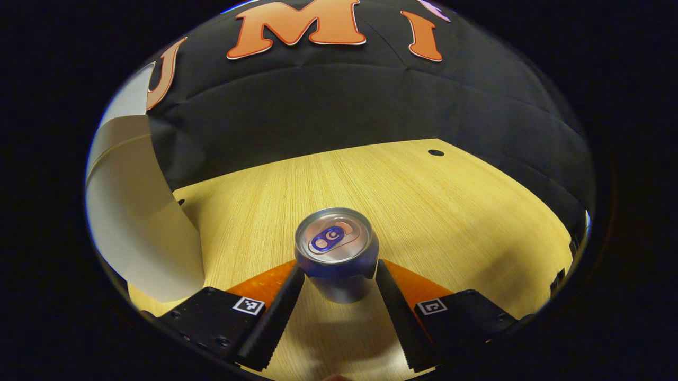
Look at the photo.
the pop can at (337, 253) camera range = 4 inches
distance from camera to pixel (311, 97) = 17 inches
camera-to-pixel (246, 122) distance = 17 inches
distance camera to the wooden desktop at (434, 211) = 11 inches
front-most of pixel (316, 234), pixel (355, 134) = pixel (316, 234)
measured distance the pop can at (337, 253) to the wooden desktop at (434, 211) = 10 inches
